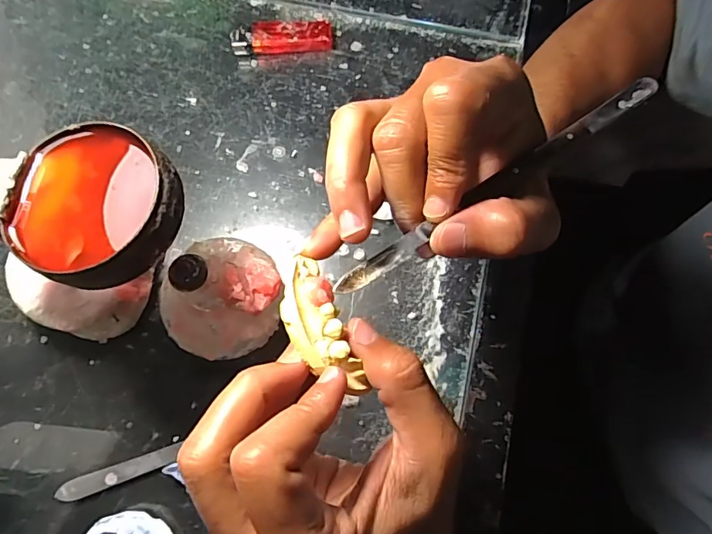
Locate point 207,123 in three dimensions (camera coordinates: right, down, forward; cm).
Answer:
(-11.9, -11.5, 37.8)

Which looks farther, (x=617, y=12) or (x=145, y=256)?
(x=617, y=12)

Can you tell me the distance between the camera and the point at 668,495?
13.35 inches

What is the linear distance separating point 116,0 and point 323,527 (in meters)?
0.455

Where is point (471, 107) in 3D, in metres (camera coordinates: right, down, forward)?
(0.040, -0.056, 0.164)

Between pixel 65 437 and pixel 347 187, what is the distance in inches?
15.34

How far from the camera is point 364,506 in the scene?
0.546ft

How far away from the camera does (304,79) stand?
38.6 centimetres

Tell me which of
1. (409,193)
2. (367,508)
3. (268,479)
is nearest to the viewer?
(268,479)

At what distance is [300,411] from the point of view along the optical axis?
0.160 m

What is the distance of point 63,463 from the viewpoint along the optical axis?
15.79 inches

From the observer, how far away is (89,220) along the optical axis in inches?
8.59

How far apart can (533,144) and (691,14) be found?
222mm

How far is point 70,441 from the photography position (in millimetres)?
413

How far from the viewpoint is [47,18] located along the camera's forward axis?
40.7 centimetres

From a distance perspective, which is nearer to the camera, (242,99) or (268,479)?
(268,479)

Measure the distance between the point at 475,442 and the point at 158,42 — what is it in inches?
15.81

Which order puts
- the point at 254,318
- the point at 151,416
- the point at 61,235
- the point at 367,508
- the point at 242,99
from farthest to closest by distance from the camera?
the point at 242,99 > the point at 151,416 > the point at 254,318 > the point at 61,235 > the point at 367,508

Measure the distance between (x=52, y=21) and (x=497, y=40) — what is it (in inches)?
14.97

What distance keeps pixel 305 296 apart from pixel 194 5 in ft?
1.148

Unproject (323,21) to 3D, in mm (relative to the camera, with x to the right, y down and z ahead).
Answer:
(-27, -209, 400)

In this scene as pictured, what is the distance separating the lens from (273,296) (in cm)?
27.7

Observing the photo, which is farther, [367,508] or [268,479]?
[367,508]
